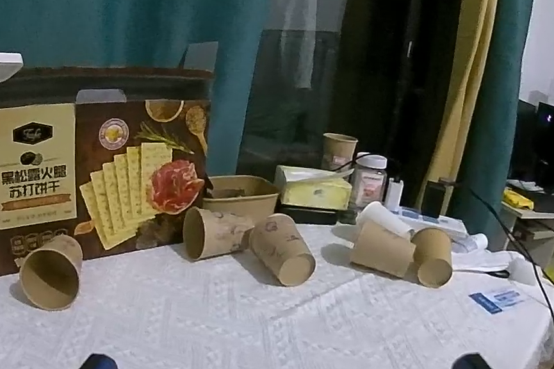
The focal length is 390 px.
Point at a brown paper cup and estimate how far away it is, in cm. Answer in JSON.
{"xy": [275, 241], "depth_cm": 52.0}
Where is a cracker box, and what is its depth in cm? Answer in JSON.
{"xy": [97, 157], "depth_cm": 45.6}
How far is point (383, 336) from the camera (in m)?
0.443
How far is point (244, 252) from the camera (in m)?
0.596
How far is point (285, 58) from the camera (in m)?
1.480
